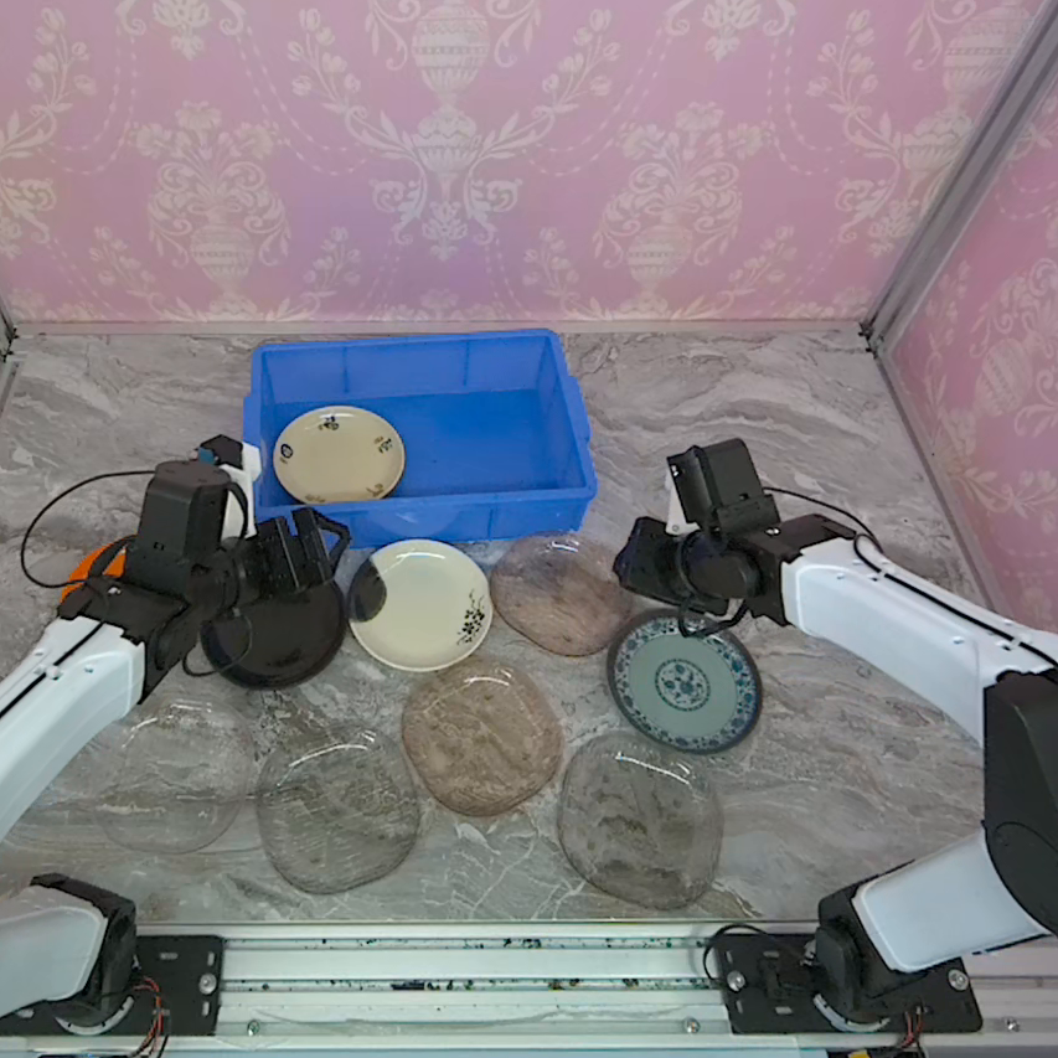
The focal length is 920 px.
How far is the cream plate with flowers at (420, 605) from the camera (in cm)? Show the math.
Edge pixels: (347, 605), (493, 605)
True span ≈ 15.3 cm
Apparent span = 493 − 347 = 146 px
Depth = focal length × true span ÷ apparent span = 920 × 15.3 ÷ 146 = 96.4 cm
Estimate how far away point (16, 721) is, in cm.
51.1
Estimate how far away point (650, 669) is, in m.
0.928
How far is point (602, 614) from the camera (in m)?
0.967
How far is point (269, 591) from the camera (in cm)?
77.1
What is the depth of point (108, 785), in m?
0.859
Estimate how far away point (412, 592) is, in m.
0.983
